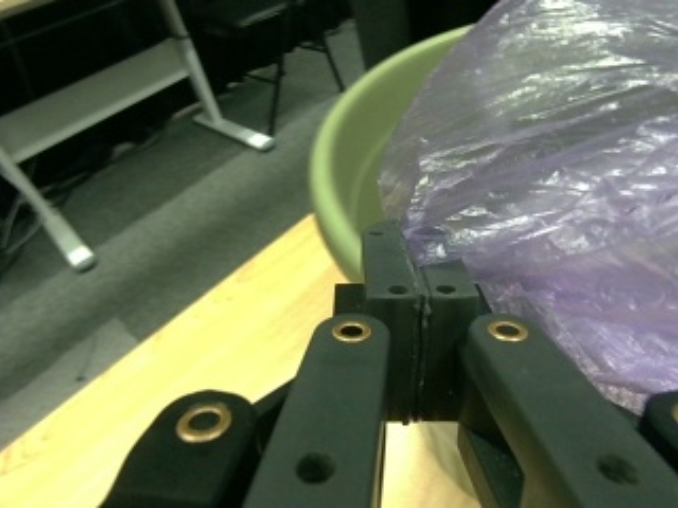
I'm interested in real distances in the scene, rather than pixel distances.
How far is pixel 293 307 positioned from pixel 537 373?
33.0cm

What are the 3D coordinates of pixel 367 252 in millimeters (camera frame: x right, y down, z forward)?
(6, 0, 101)

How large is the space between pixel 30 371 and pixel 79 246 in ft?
1.453

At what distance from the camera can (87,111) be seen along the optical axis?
169.7 cm

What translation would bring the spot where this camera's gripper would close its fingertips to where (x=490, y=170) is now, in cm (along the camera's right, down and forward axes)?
(2.9, -3.2, 2.0)

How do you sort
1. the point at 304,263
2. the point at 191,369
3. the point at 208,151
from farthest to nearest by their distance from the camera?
1. the point at 208,151
2. the point at 304,263
3. the point at 191,369

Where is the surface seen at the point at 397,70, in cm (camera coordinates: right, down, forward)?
(3.0, -9.5, 23.6)

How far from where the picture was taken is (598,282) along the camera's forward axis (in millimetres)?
99

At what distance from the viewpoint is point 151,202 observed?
5.652 feet

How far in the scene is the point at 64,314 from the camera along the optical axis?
1390 millimetres

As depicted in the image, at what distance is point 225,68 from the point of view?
212.0cm

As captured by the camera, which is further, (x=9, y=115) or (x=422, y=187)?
(x=9, y=115)

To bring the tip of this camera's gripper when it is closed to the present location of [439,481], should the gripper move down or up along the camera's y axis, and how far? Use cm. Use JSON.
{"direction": "down", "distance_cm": 12.7}

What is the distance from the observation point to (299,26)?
2087 millimetres

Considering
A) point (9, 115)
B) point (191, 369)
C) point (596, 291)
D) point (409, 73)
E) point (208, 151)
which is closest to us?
point (596, 291)

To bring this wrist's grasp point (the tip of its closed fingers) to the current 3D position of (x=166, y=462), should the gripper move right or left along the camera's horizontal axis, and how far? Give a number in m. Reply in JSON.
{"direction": "left", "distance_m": 0.035}

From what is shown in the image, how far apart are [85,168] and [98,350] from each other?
960mm

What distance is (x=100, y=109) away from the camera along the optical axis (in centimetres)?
171.9

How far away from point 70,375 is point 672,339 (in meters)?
1.404

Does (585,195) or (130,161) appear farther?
(130,161)

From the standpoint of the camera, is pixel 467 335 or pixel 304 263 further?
pixel 304 263

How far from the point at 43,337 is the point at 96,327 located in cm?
15.3

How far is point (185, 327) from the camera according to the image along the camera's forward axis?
39.4 centimetres

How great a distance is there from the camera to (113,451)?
325 millimetres

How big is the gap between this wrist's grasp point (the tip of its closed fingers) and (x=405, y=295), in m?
0.030

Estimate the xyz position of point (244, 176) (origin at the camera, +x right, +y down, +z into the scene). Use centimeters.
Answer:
(-34.7, -28.8, 173.7)

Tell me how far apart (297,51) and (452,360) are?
2.654 metres
